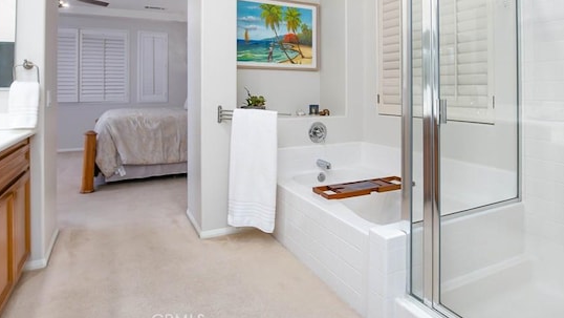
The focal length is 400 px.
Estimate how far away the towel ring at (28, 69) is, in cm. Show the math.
Edge pixels: (13, 71), (40, 71)
Actual size ≈ 15.6 cm
Size in pixels = 40 - 13 = 27 px
Depth = focal length * actual size / size in pixels = 400 * 15.6 / 27 = 231.1 cm
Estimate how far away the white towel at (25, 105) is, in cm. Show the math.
Edge pixels: (24, 81), (21, 128)
Actual size ≈ 27.2 cm
Size in pixels = sqrt((24 - 21)^2 + (128 - 81)^2) = 47 px
Depth = focal length * actual size / size in pixels = 400 * 27.2 / 47 = 231.5 cm
